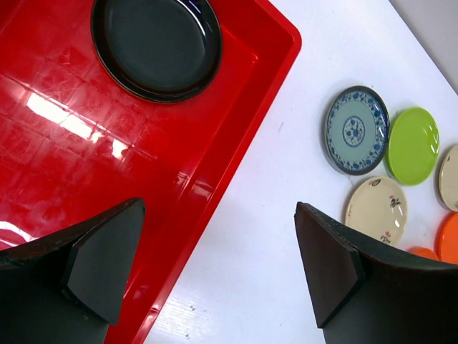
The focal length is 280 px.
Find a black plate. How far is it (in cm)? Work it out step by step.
Location: (159, 46)
Endpoints: (97, 51), (221, 51)
Size in pixels = 221 - 97 = 124 px
Actual size ≈ 14.3 cm
Distance from the camera = focal length · actual size / size in pixels = 280 · 14.3 / 124 = 32.3 cm
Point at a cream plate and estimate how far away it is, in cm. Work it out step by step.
Location: (449, 170)
Endpoints: (448, 152), (448, 207)
Size in pixels = 207 - 152 = 55 px
Actual size ≈ 12.2 cm
Distance from the camera = focal length · actual size / size in pixels = 280 · 12.2 / 55 = 62.1 cm
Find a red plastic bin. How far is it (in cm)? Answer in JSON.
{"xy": [86, 146], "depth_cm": 32.1}
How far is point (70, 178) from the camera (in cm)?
31.7
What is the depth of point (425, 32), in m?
0.521
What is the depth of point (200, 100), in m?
0.371
